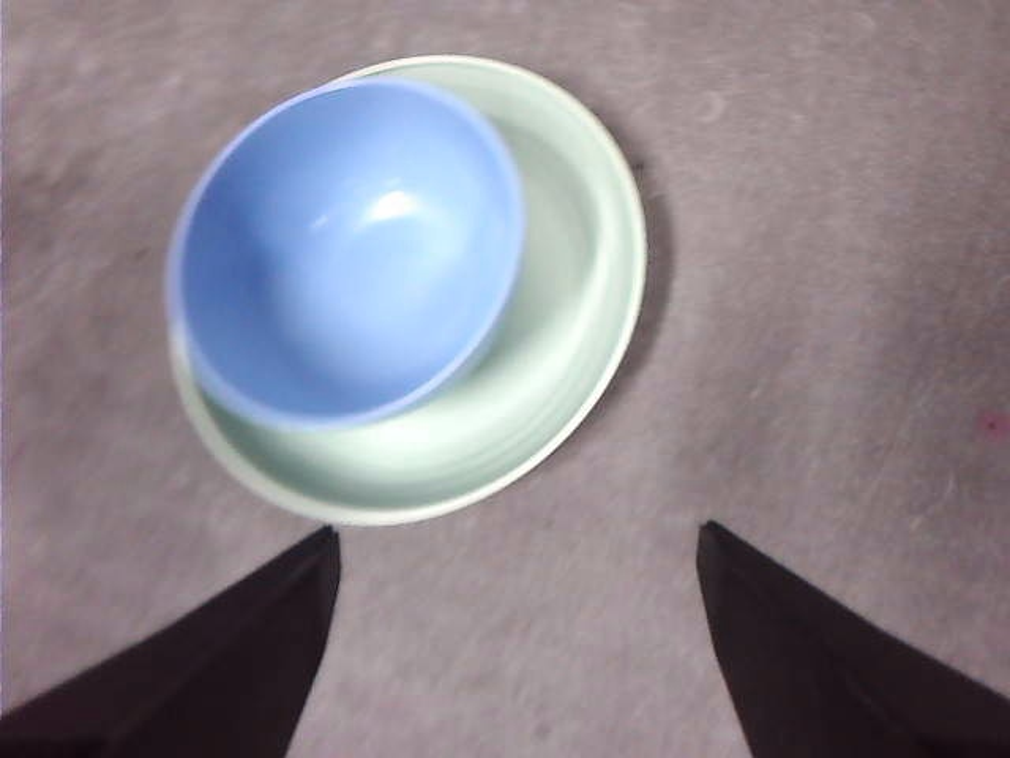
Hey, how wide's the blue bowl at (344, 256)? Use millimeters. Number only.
141

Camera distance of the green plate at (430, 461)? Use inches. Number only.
11.5

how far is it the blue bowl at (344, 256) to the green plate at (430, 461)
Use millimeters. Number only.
107

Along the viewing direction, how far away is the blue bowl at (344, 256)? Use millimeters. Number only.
328

